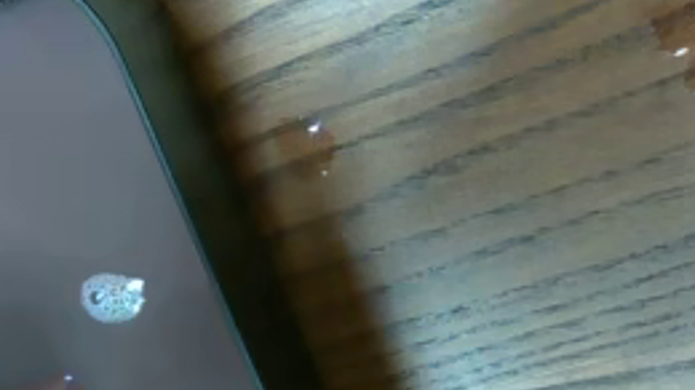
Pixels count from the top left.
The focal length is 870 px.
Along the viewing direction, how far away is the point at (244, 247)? Around 0.172 metres
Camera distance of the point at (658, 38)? Around 0.154 metres
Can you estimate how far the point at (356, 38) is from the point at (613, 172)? Around 0.054 metres
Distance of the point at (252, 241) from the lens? Around 0.176 metres
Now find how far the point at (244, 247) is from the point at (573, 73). Around 0.071 metres
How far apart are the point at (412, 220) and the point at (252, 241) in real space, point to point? Around 0.033 metres
